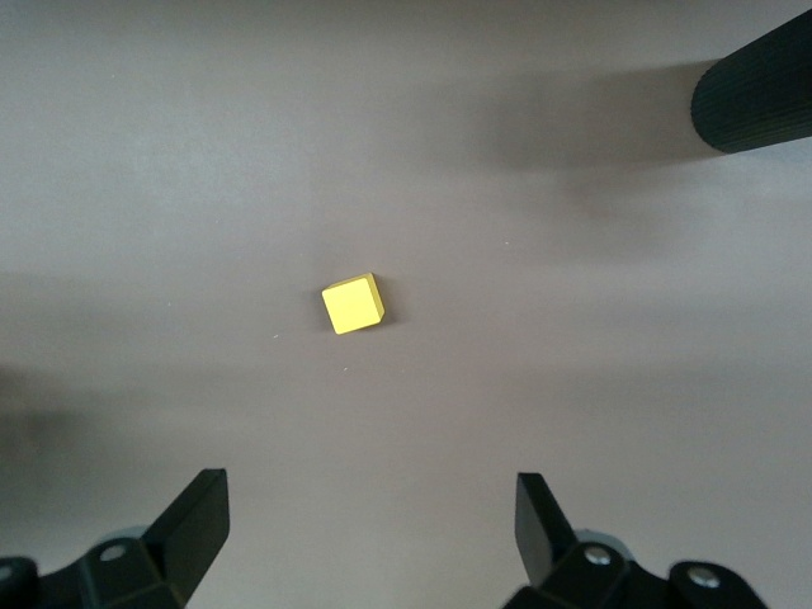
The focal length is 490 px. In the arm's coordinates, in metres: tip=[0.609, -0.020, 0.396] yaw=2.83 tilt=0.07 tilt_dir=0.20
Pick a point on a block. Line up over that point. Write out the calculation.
Block: pixel (353, 303)
Spot straight below the gripper: (418, 305)
Gap right in the image ≈ -0.066 m
Gap up in the image ≈ 0.010 m
Image right, in the arm's axes = (cos(yaw), sin(yaw)) = (cos(2.83), sin(2.83)) = (-0.952, 0.307)
Image up, in the arm's axes = (-sin(yaw), cos(yaw)) = (-0.307, -0.952)
Move = gap right × image right + gap up × image up = -0.066 × (-0.952, 0.307) + 0.010 × (-0.307, -0.952) = (0.060, -0.030) m
New position = tip + move = (0.609, -0.020) + (0.060, -0.030) = (0.669, -0.050) m
Distance to move = √(0.060² + (-0.030)²) = 0.067 m
Already lined up (within 0.02 m)? 0.067 ≥ 0.02, so no
